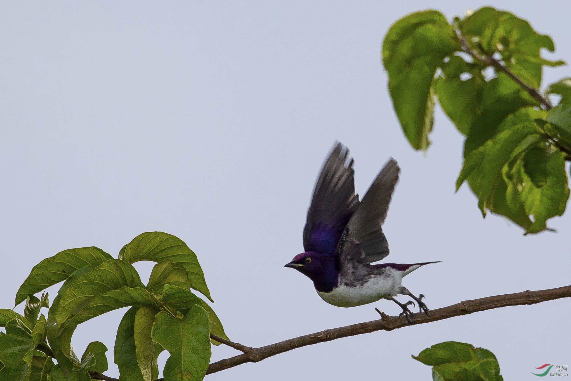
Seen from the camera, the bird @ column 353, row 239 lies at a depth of 0.922 metres.
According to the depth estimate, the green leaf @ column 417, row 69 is 0.757 metres from the camera.
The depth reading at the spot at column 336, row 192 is 0.977 metres.
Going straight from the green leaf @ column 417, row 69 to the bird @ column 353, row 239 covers 0.240 metres.
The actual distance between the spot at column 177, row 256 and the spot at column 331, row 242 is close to 0.279 metres.
